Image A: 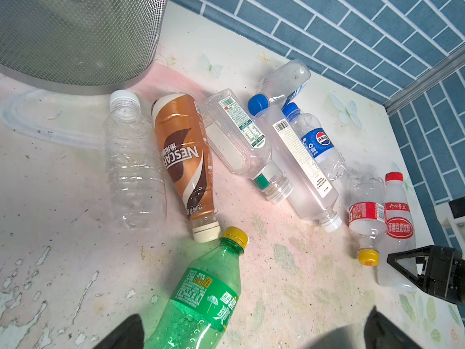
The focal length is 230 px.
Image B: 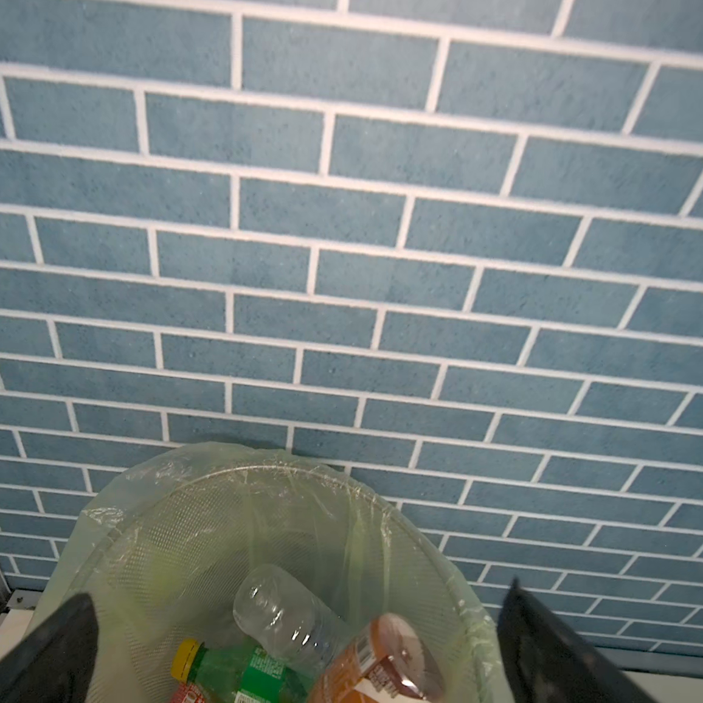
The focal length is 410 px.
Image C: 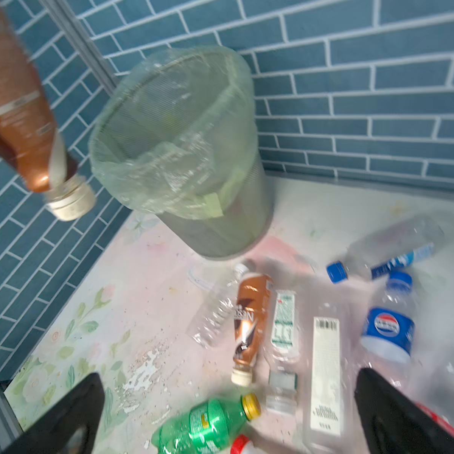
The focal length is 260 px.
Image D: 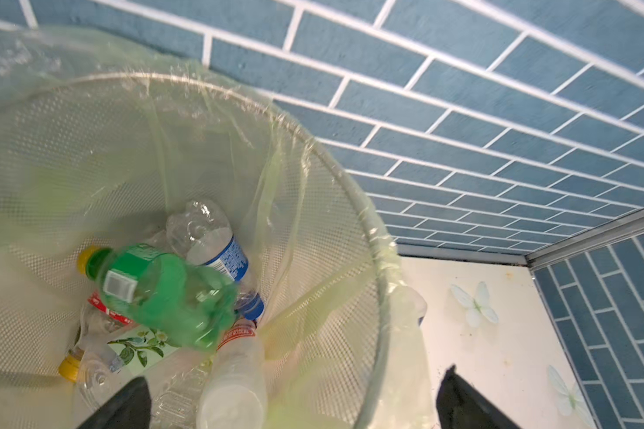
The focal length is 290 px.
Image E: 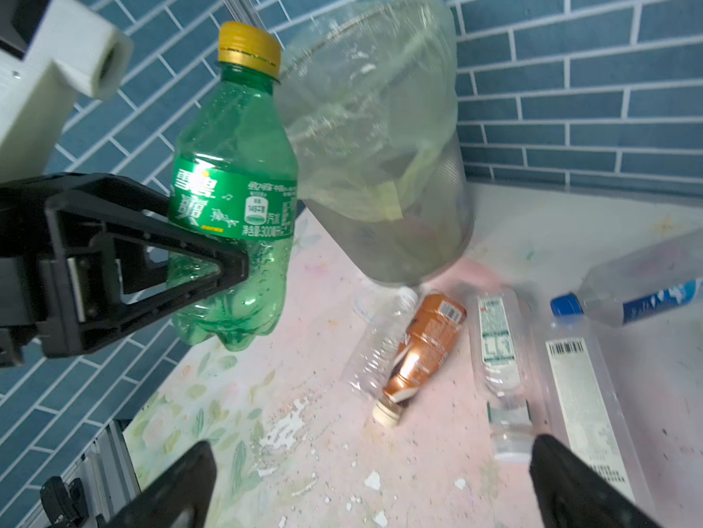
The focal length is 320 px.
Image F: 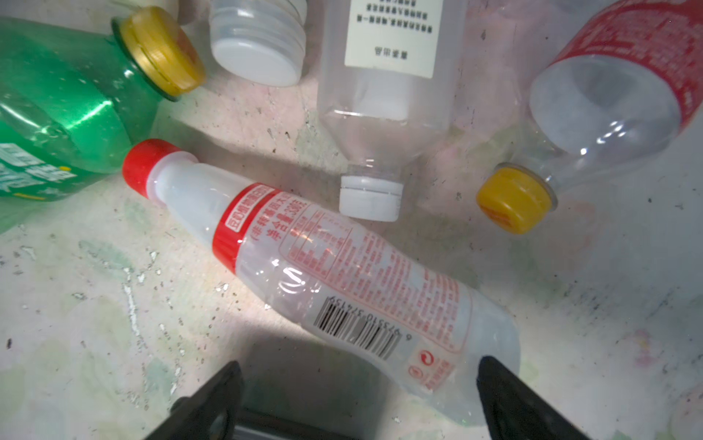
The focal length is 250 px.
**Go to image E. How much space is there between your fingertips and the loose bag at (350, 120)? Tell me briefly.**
9.6 inches from the fingertips.

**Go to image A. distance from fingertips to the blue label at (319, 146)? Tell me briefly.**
13.2 inches from the fingertips.

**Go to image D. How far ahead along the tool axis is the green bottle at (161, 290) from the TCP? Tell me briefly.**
Something like 5.5 inches.

